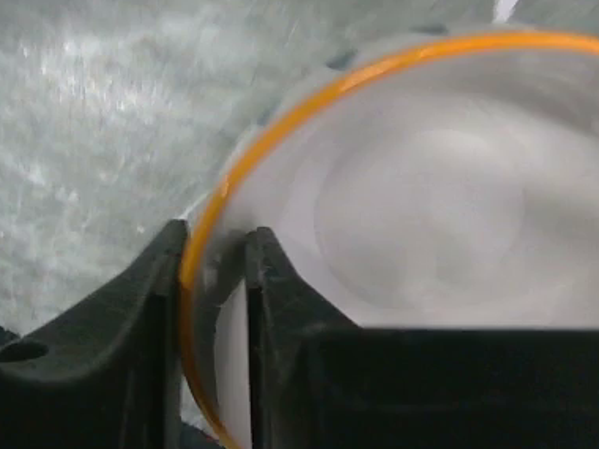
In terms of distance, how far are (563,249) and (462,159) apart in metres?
0.038

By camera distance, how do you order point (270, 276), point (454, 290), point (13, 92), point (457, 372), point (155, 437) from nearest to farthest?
point (457, 372) < point (155, 437) < point (270, 276) < point (13, 92) < point (454, 290)

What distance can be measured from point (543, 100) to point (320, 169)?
54 millimetres

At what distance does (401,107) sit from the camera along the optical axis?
0.147m

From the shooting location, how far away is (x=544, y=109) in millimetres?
150

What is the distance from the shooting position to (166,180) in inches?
6.54

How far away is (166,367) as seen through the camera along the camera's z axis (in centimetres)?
10.0

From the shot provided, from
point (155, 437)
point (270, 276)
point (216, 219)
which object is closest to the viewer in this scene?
point (155, 437)

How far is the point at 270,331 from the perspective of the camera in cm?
8.6

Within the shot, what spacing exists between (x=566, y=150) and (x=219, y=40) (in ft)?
0.295

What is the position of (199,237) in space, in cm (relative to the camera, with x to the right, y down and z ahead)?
(-2.1, 0.3, 13.1)

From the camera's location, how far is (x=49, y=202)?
16.9 centimetres

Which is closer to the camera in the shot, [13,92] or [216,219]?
[216,219]

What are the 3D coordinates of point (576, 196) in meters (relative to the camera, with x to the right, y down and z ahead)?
(0.070, -0.008, 0.164)

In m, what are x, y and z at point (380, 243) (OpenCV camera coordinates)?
(0.021, 0.005, 0.169)

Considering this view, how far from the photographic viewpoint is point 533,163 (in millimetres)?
160

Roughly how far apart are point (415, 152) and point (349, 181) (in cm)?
1.8

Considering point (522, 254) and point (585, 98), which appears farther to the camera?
point (522, 254)

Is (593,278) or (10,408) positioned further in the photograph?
(593,278)

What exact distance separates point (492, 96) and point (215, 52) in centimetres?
6.7

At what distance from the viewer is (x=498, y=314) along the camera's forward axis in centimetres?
17.9

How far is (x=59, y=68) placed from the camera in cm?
15.2
